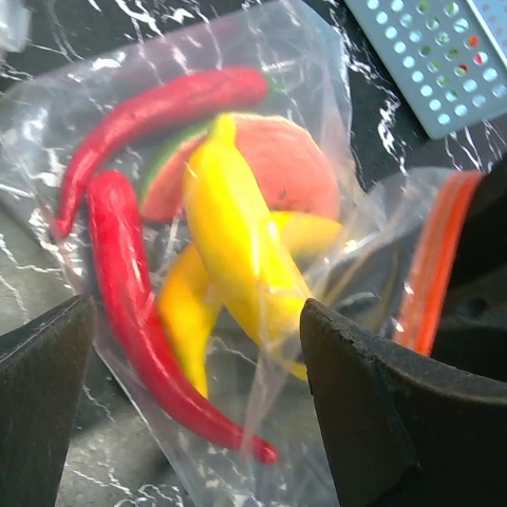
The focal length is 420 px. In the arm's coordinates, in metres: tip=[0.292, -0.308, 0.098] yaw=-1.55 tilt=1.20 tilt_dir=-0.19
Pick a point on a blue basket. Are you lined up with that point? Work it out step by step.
Blue basket: at (464, 60)
Going straight down, the gripper lands at: (142, 323)
Offset right in the picture ≈ 0.246 m
Offset up in the picture ≈ 0.218 m
Picture right, in the arm's axes = (cos(yaw), sin(yaw)) = (cos(-1.55), sin(-1.55)) = (0.021, -1.000)
Picture up, in the arm's axes = (-sin(yaw), cos(yaw)) = (1.000, 0.021)
Move = offset right × picture right + offset up × picture up = 0.246 × (0.021, -1.000) + 0.218 × (1.000, 0.021) = (0.223, -0.241) m
Target = tip + move = (0.292, -0.308) + (0.223, -0.241) = (0.515, -0.549) m
Distance to move = √(0.223² + (-0.241)²) = 0.328 m
Lined up (within 0.02 m)? 0.328 ≥ 0.02, so no
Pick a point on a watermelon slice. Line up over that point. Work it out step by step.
Watermelon slice: at (289, 168)
Going straight down, the gripper lands at: (142, 323)
Offset right in the picture ≈ 0.086 m
Offset up in the picture ≈ 0.097 m
Picture right, in the arm's axes = (cos(yaw), sin(yaw)) = (cos(-1.55), sin(-1.55)) = (0.021, -1.000)
Picture up, in the arm's axes = (-sin(yaw), cos(yaw)) = (1.000, 0.021)
Move = offset right × picture right + offset up × picture up = 0.086 × (0.021, -1.000) + 0.097 × (1.000, 0.021) = (0.099, -0.084) m
Target = tip + move = (0.292, -0.308) + (0.099, -0.084) = (0.391, -0.392) m
Distance to move = √(0.099² + (-0.084)²) = 0.130 m
Lined up before the move (within 0.02 m)? 0.130 ≥ 0.02, so no
